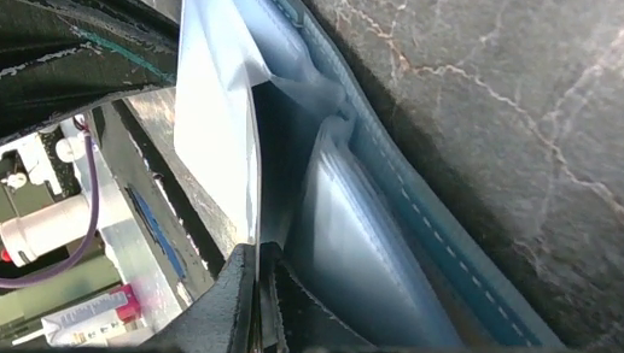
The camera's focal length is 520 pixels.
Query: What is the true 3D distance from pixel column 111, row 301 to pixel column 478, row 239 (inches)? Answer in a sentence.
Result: The 3D distance between pixel column 111, row 301 and pixel column 478, row 239 comes to 28.3 in.
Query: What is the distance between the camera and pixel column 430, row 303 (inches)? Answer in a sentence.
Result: Seen from the camera, pixel column 430, row 303 lies at a depth of 3.8 in.
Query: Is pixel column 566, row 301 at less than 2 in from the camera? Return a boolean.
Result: false
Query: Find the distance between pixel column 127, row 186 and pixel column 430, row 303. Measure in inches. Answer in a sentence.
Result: The direct distance between pixel column 127, row 186 and pixel column 430, row 303 works out to 13.4 in.
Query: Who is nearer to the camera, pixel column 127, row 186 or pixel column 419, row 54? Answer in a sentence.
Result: Of pixel column 127, row 186 and pixel column 419, row 54, the shallower in depth is pixel column 419, row 54.
